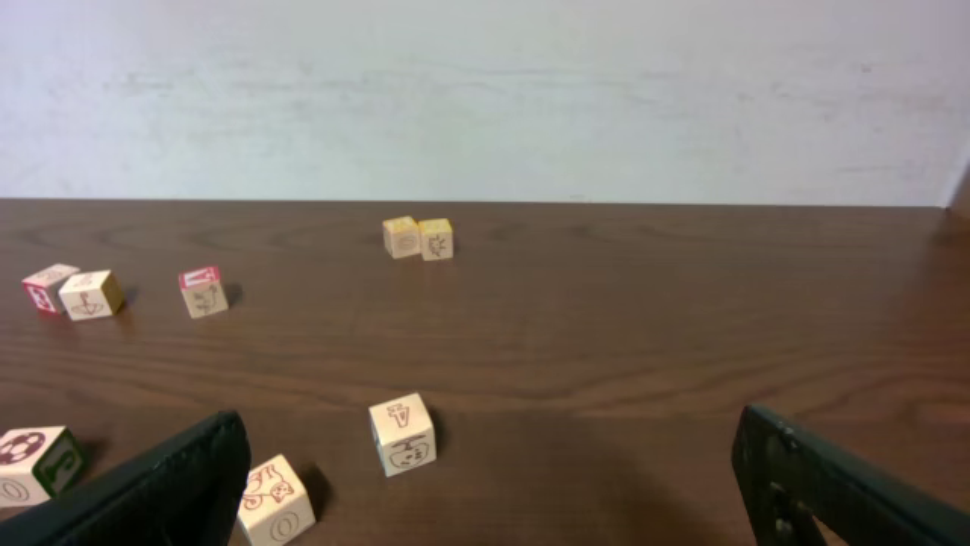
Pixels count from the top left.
With respect to the gripper, is the whitish block near x=402, y=429 located on the left or on the right? left
Is the whitish block near x=402, y=429 still farther away than 7 cm along the line the tool tip is pointing? Answer yes or no. yes
